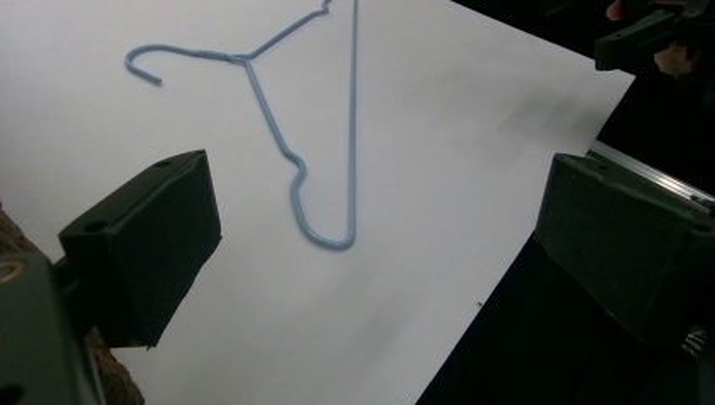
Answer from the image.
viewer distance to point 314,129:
289 millimetres
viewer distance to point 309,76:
338 millimetres
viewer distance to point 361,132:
294 millimetres
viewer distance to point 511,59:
418 millimetres
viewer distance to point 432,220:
243 millimetres
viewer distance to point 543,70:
413 millimetres
